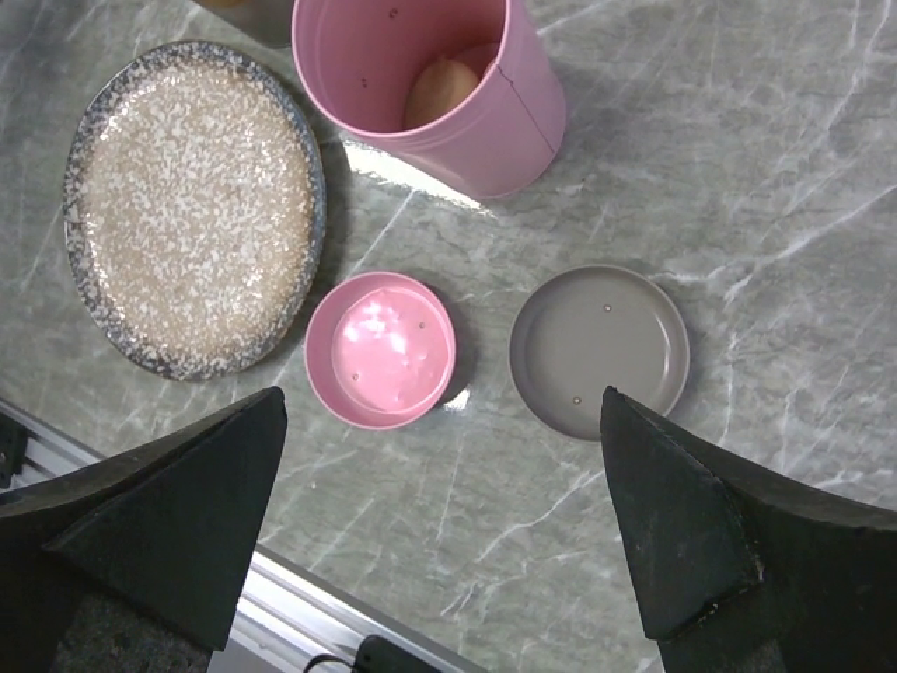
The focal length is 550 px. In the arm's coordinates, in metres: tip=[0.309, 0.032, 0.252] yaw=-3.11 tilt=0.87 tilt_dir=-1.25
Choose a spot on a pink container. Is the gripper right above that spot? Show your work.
Pink container: pixel (379, 335)
Spot straight below the gripper: (569, 343)
Error right in the picture ≈ -0.139 m
Error up in the picture ≈ 0.003 m
Picture right, in the arm's axes = (cos(yaw), sin(yaw)) = (cos(-3.11), sin(-3.11)) = (-1.000, -0.032)
Picture up, in the arm's axes = (-sin(yaw), cos(yaw)) = (0.032, -1.000)
Move = error right × picture right + error up × picture up = -0.139 × (-1.000, -0.032) + 0.003 × (0.032, -1.000) = (0.139, 0.001) m
New position = tip + move = (0.309, 0.032) + (0.139, 0.001) = (0.448, 0.033) m
Distance to move = √(0.139² + 0.001²) = 0.139 m
Lined up (within 0.02 m)? 0.139 ≥ 0.02, so no
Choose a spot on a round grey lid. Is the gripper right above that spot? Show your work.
Round grey lid: pixel (599, 328)
Spot straight below the gripper: (569, 343)
Error right in the picture ≈ 0.019 m
Error up in the picture ≈ 0.009 m
Picture right, in the arm's axes = (cos(yaw), sin(yaw)) = (cos(-3.11), sin(-3.11)) = (-1.000, -0.032)
Picture up, in the arm's axes = (-sin(yaw), cos(yaw)) = (0.032, -1.000)
Move = error right × picture right + error up × picture up = 0.019 × (-1.000, -0.032) + 0.009 × (0.032, -1.000) = (-0.019, -0.010) m
New position = tip + move = (0.309, 0.032) + (-0.019, -0.010) = (0.290, 0.022) m
Distance to move = √((-0.019)² + (-0.010)²) = 0.021 m
Lined up (within 0.02 m)? 0.021 ≥ 0.02, so no
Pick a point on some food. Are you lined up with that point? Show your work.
Food: pixel (446, 80)
Spot straight below the gripper: (569, 343)
Error right in the picture ≈ -0.074 m
Error up in the picture ≈ 0.170 m
Picture right, in the arm's axes = (cos(yaw), sin(yaw)) = (cos(-3.11), sin(-3.11)) = (-1.000, -0.032)
Picture up, in the arm's axes = (-sin(yaw), cos(yaw)) = (0.032, -1.000)
Move = error right × picture right + error up × picture up = -0.074 × (-1.000, -0.032) + 0.170 × (0.032, -1.000) = (0.079, -0.168) m
New position = tip + move = (0.309, 0.032) + (0.079, -0.168) = (0.388, -0.136) m
Distance to move = √(0.079² + (-0.168)²) = 0.186 m
Lined up (within 0.02 m)? 0.186 ≥ 0.02, so no
